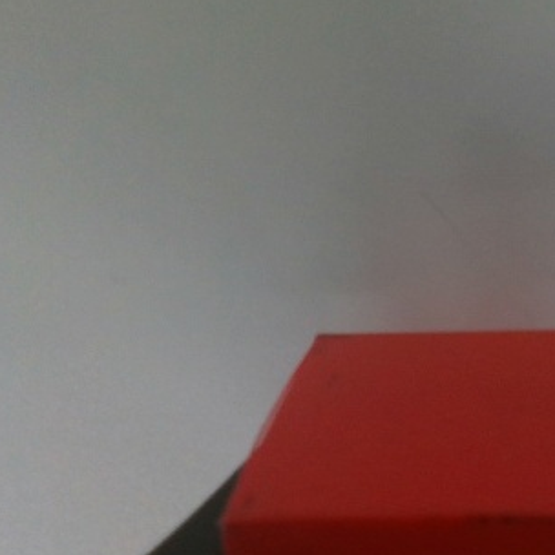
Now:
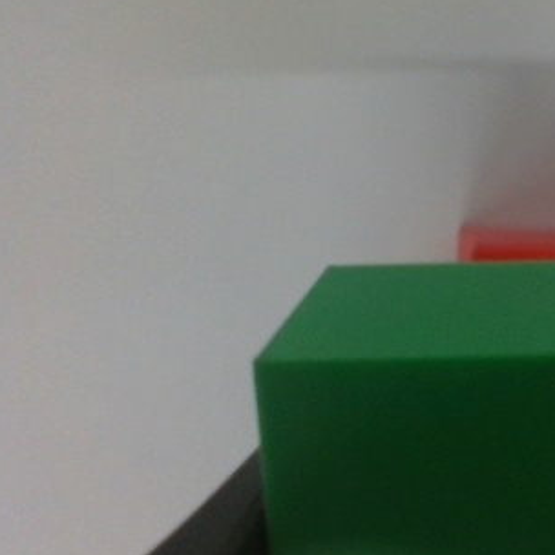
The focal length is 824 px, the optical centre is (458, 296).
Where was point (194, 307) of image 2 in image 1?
[9, 382]
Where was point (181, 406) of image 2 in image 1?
[11, 518]
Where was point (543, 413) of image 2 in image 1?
moved
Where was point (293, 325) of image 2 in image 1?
moved
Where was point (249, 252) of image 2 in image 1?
[81, 301]
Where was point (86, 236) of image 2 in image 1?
out of view
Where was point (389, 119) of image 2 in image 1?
[286, 87]
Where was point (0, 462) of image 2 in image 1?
out of view
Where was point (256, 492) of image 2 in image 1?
on the gripper
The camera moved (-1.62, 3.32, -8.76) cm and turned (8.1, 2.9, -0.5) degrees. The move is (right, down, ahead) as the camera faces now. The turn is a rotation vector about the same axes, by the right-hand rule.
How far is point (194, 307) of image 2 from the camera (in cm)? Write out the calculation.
Same point in image 1: (9, 382)
Lens distortion: small
Corrected for the turn = (9, 382) rotated by (-8.1, -2.9, 0.5) degrees = (-60, 502)
Disparity in x = -60 - 194 = -254 px
Pixels from centre = -60 - 458 = -518 px
Depth = (focal length * move right - pixels from centre * move ahead) / disparity = (824 * (-1.62) - (-518) * (-8.76)) / (-254) = (-1334.88 - 4537.68) / (-254) = -5872.56 / (-254) = 23.1 cm
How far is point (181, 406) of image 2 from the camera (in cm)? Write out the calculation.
Same point in image 1: (11, 518)
Lens distortion: small
Corrected for the turn = (11, 518) rotated by (-8.1, -2.9, 0.5) degrees = (-72, 653)
Disparity in x = -72 - 181 = -253 px
Pixels from centre = -72 - 458 = -530 px
Depth = (focal length * move right - pixels from centre * move ahead) / disparity = (824 * (-1.62) - (-530) * (-8.76)) / (-253) = (-1334.88 - 4642.8) / (-253) = -5977.68 / (-253) = 23.6 cm
